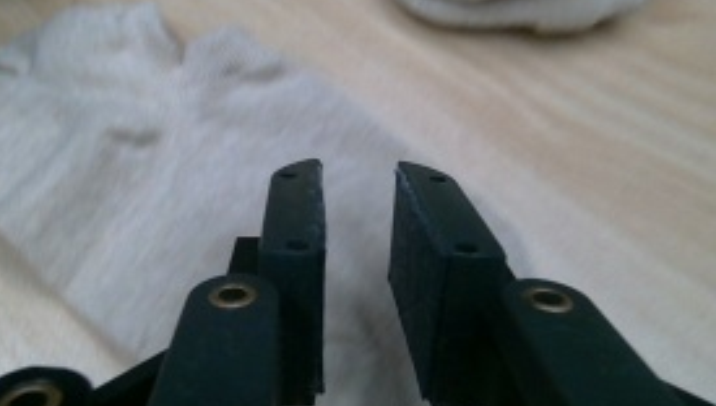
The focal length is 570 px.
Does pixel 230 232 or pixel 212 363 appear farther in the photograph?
pixel 230 232

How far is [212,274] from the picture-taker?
12.8 cm

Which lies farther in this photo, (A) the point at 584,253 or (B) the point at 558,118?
(B) the point at 558,118

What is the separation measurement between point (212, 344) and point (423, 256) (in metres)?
0.03

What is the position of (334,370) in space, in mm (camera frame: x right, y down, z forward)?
(-5, 35, 120)

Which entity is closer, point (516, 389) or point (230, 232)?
point (516, 389)

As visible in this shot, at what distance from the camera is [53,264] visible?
13.0cm

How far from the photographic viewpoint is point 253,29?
0.17 metres

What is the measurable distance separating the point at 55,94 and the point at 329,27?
0.267 feet

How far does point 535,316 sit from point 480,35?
4.92 inches

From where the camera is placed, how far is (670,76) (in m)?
0.17

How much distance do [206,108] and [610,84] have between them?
0.11 m

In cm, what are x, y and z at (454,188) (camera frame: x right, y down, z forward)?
(1.5, -0.2, 9.4)

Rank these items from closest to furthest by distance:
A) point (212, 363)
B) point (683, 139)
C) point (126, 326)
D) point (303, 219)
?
1. point (212, 363)
2. point (303, 219)
3. point (126, 326)
4. point (683, 139)

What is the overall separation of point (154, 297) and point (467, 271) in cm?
8.0

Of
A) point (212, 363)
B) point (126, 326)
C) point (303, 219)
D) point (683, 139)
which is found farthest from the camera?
point (683, 139)

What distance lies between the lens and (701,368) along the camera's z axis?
12.5 centimetres

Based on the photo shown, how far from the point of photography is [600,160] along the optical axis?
15.1cm

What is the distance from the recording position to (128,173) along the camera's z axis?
0.454 feet

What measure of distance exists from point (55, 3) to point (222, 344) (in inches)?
6.47

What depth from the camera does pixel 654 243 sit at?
0.14m

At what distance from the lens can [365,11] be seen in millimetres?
177

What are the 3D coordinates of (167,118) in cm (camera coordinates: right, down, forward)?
(-4.9, -2.2, 14.1)
